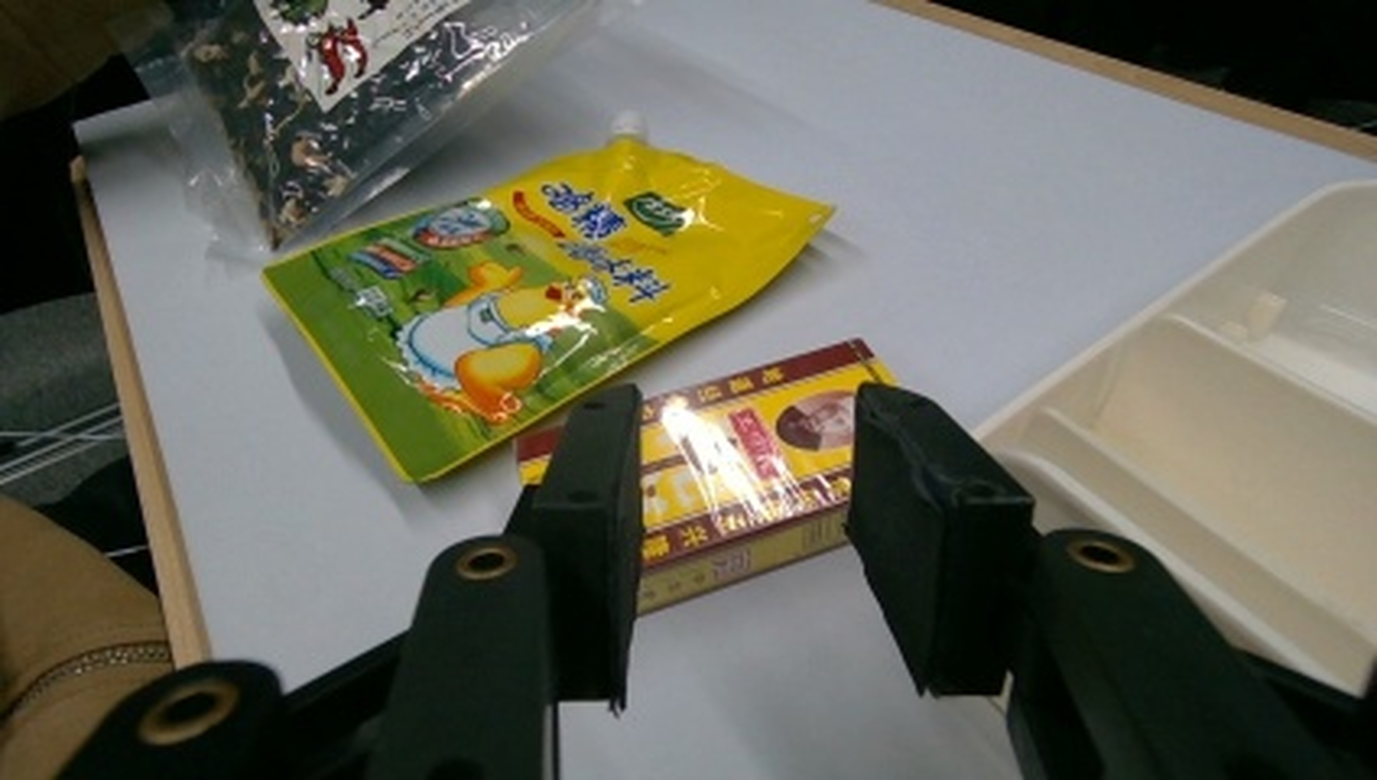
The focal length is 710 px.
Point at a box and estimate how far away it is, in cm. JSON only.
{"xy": [748, 430], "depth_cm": 21.5}
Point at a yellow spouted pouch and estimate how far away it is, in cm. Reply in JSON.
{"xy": [479, 303], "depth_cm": 27.0}
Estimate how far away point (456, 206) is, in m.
0.32
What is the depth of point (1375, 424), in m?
0.15
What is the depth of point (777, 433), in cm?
21.3
